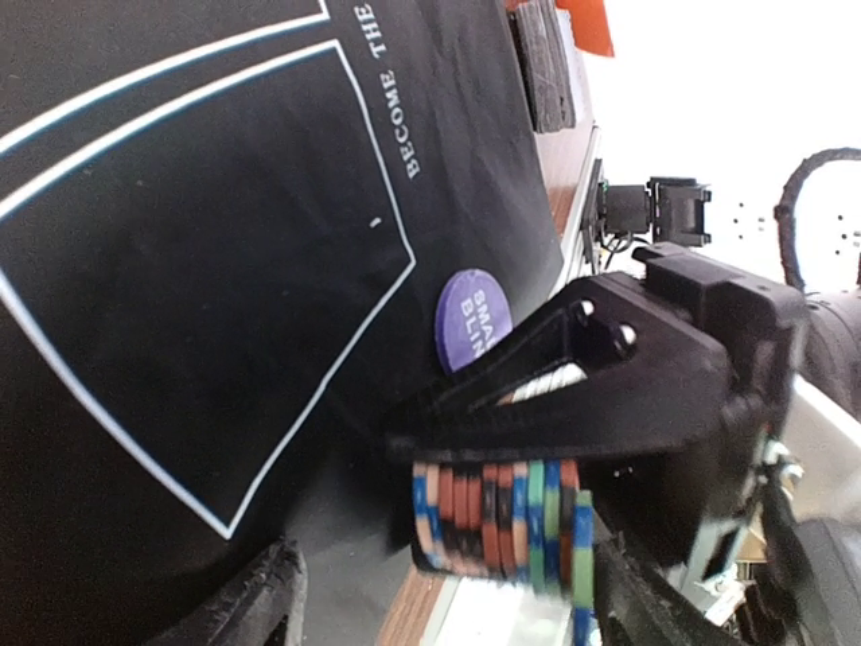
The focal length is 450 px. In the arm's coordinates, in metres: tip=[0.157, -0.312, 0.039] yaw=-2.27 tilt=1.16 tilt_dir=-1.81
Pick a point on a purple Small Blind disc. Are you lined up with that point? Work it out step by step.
Purple Small Blind disc: at (474, 315)
Going straight down, the gripper lands at: (447, 568)
Error right in the image ~ 0.072 m
Error up in the image ~ 0.059 m
Image right, in the arm's axes = (cos(yaw), sin(yaw)) = (cos(-2.27), sin(-2.27)) = (-0.644, -0.765)
Image up, in the arm's axes = (-sin(yaw), cos(yaw)) = (0.765, -0.644)
Move = error right * image right + error up * image up = 0.072 * (-0.644, -0.765) + 0.059 * (0.765, -0.644) = (-0.001, -0.093) m
Goal = tip + move = (0.157, -0.312) + (-0.001, -0.093) = (0.156, -0.405) m
Length of the move = sqrt((-0.001)**2 + (-0.093)**2) = 0.093 m
Lined up (within 0.02 m)? 0.093 >= 0.02, so no
